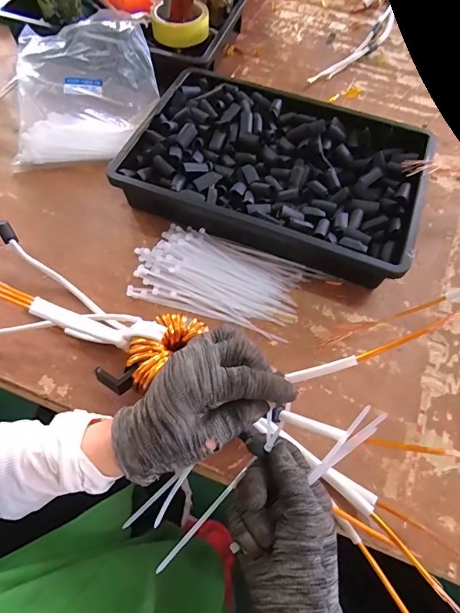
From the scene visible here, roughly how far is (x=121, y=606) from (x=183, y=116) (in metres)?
0.59

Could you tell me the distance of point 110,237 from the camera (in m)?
0.49

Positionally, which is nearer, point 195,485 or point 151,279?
point 151,279

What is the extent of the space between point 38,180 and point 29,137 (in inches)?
2.47

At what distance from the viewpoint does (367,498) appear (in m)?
0.34

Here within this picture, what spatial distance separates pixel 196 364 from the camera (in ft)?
0.88

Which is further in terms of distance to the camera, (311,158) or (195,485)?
(195,485)

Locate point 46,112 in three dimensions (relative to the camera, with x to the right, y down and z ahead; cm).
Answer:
(-26.7, -28.2, 55.2)

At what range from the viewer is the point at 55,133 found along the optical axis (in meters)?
0.54

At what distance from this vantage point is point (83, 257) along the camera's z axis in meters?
0.47

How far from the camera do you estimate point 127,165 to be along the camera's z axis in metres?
0.47

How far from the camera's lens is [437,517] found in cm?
35.2

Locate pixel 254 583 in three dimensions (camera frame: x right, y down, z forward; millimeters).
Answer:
(18, 199, 272)

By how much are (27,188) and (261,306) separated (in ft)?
1.20

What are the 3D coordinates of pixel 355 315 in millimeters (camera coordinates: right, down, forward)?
(149, 11, 449)

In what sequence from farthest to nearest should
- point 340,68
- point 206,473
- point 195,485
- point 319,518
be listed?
point 195,485
point 340,68
point 206,473
point 319,518

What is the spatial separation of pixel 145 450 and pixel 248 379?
0.285 feet

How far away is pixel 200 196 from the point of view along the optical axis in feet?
1.48

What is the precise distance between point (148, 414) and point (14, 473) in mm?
111

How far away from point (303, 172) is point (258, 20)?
0.47 metres

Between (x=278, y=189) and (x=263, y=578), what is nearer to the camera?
(x=263, y=578)

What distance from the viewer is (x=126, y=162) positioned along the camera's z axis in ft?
1.55

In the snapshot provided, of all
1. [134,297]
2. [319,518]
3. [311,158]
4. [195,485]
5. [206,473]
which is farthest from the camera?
[195,485]
